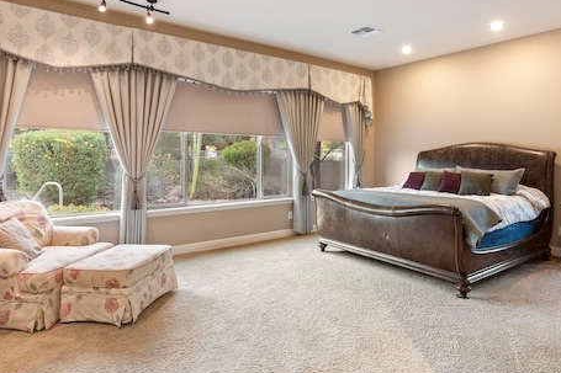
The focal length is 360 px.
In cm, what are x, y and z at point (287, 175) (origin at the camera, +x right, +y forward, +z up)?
(13, 576, 19)

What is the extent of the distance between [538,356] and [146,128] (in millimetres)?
4034

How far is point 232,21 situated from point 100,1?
140 centimetres

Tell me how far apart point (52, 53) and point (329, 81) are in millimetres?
3754

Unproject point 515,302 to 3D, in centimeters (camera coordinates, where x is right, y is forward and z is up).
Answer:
(203, 315, -99)

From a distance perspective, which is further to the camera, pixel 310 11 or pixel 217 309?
pixel 310 11

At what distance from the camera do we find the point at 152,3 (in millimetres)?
3743

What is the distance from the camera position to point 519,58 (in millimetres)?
4635

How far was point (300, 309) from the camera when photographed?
3070mm

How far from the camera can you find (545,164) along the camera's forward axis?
437 centimetres

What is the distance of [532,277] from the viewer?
376 cm

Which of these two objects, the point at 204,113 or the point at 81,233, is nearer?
the point at 81,233

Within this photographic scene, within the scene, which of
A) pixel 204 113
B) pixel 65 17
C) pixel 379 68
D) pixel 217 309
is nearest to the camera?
pixel 217 309

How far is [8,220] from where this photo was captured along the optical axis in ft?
9.80

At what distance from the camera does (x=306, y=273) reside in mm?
3935

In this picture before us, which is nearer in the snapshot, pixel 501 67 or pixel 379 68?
pixel 501 67

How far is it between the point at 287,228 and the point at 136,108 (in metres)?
2.82

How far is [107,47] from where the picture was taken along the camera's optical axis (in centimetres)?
387

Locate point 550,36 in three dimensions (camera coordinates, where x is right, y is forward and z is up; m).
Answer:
(3.42, 4.34, 1.90)

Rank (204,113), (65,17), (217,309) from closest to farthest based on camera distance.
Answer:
(217,309) → (65,17) → (204,113)

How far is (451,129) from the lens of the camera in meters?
5.46

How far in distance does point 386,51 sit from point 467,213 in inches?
123

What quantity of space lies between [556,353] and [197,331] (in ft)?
7.77
